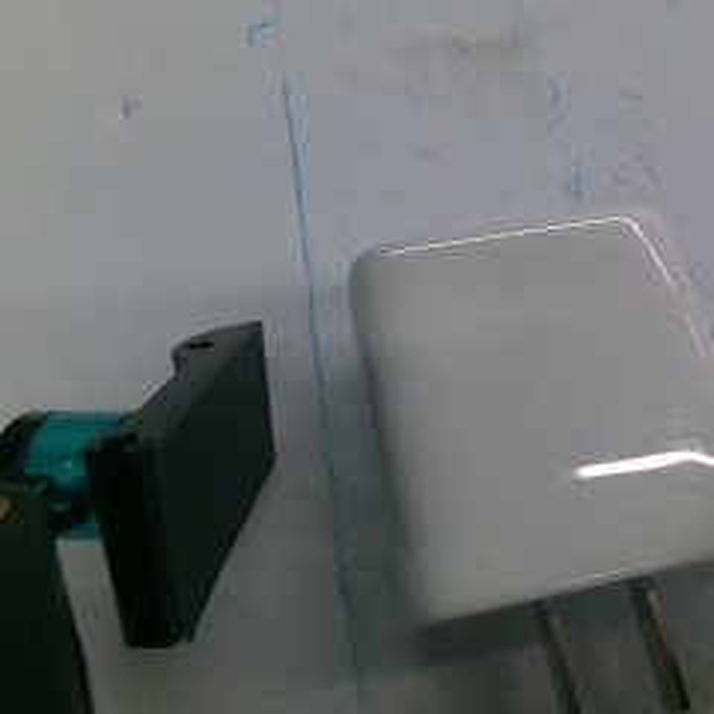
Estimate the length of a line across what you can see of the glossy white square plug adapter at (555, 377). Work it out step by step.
Actual size ≈ 4.7 cm
Edge pixels: (521, 227), (602, 581)
Apparent size = √((602 - 521)² + (581 - 227)²) = 363 px
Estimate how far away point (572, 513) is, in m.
0.074
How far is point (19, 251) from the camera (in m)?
0.119
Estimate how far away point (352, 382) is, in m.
0.110
